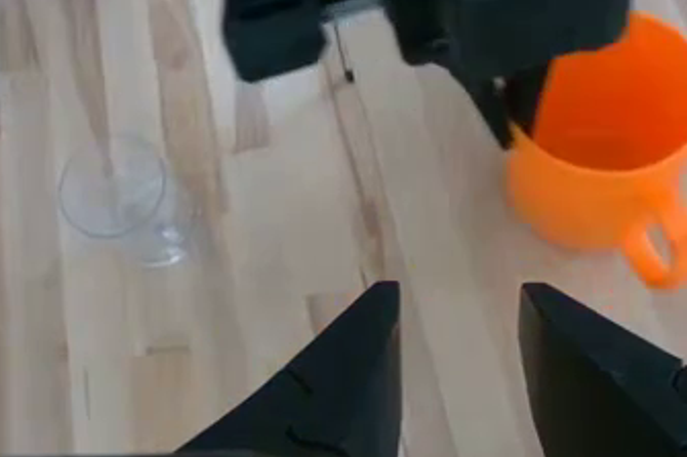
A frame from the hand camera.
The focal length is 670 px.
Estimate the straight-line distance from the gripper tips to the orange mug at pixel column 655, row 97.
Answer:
about 234 mm
